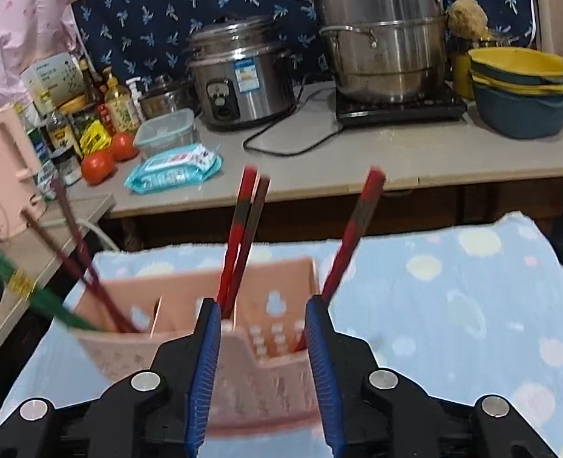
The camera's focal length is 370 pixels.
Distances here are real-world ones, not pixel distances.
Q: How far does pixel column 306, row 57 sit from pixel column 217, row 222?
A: ~62.1 cm
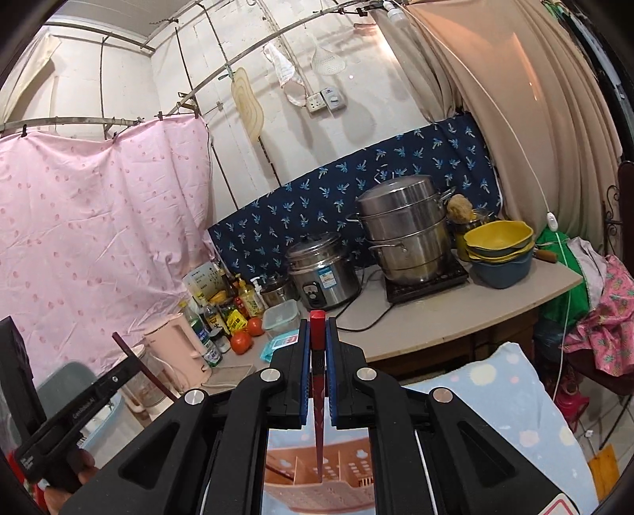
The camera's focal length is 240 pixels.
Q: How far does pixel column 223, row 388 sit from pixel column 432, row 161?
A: ~116.9 cm
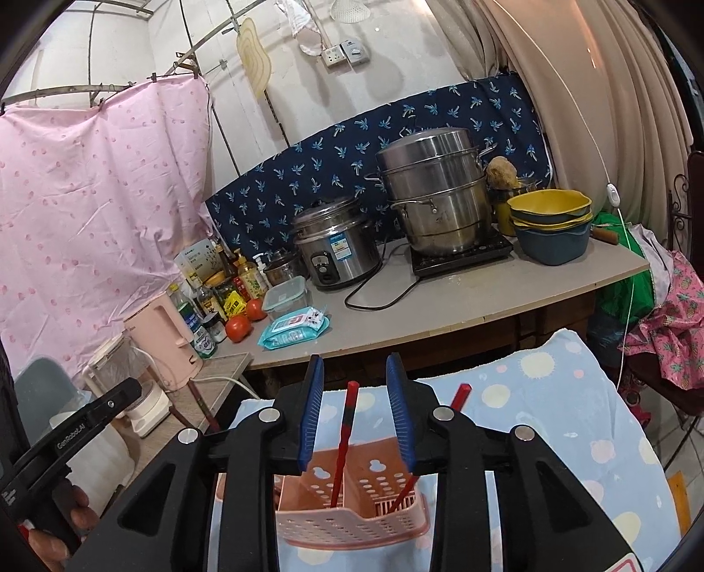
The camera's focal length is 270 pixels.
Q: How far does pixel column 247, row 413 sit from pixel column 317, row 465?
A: ~35.4 cm
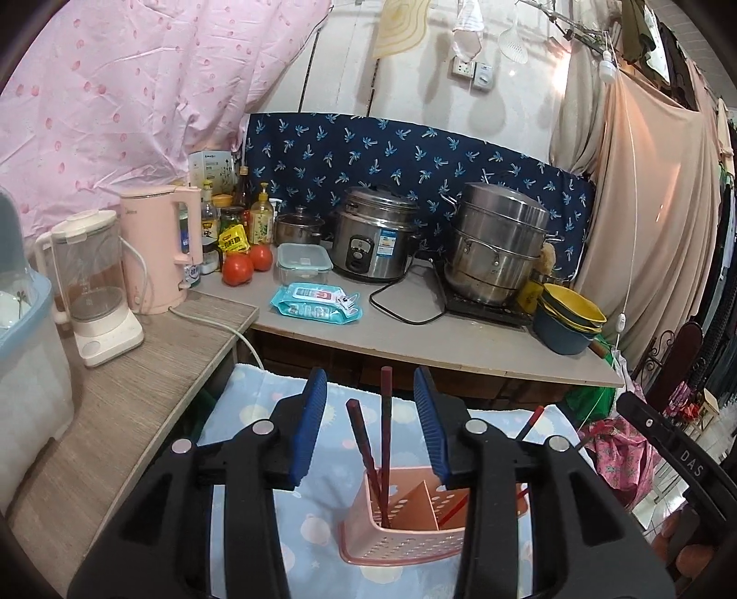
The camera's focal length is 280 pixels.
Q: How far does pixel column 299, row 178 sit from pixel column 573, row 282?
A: ~119.1 cm
